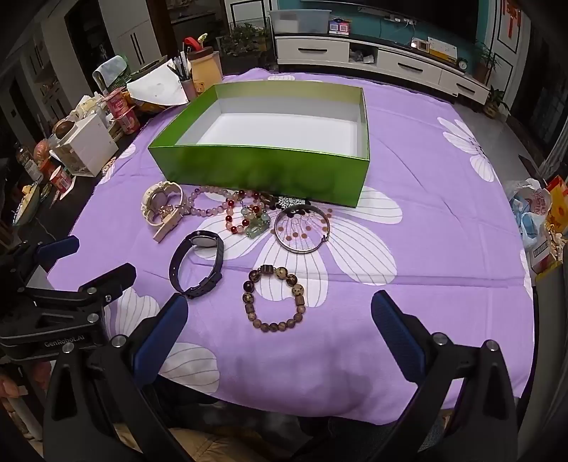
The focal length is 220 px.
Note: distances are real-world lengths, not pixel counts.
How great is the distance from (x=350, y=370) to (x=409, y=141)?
0.365m

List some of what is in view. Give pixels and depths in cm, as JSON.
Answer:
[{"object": "empty green box", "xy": [259, 170], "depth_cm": 23.9}]

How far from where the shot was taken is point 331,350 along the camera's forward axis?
0.574 ft

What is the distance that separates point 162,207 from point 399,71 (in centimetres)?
203.1

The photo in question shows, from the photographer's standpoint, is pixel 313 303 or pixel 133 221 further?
pixel 133 221

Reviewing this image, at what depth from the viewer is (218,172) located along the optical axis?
0.258 m

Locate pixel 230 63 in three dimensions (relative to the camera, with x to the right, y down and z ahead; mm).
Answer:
(-421, -1405, 1397)

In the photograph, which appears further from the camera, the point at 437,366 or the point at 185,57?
the point at 185,57

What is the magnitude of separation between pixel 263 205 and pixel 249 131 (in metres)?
0.180

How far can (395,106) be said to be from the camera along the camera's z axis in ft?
1.275

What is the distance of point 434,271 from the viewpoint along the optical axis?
7.88 inches

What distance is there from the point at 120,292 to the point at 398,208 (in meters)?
0.300

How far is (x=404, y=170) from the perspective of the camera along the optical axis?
281 millimetres

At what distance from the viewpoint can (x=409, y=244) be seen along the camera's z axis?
221 millimetres

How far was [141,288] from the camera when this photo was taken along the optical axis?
0.220m

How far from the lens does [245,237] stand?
0.800 ft

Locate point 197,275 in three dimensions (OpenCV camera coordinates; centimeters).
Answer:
(-9.1, 4.8, 22.4)

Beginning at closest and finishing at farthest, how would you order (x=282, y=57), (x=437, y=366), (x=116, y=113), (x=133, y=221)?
(x=437, y=366)
(x=133, y=221)
(x=116, y=113)
(x=282, y=57)
